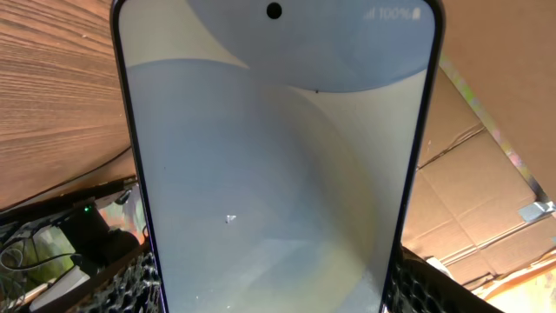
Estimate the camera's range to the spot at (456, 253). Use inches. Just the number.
35.0
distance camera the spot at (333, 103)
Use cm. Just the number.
6.8
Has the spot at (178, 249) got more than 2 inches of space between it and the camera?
Yes.
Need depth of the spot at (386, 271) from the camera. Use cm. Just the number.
8.5
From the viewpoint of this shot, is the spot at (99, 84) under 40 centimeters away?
Yes.
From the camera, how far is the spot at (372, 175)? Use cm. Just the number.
7.4
